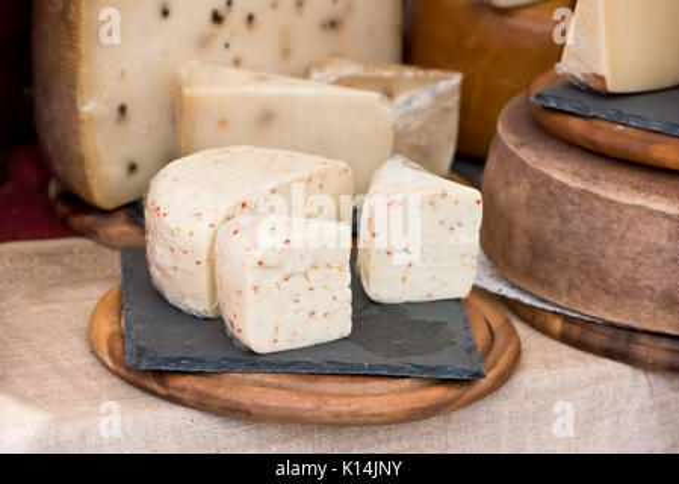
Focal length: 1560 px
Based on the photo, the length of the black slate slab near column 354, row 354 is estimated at 219 mm.
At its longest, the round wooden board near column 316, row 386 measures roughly 242 mm.
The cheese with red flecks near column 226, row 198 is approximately 139 mm in width.
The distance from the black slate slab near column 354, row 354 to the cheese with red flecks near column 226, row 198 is 130 mm.
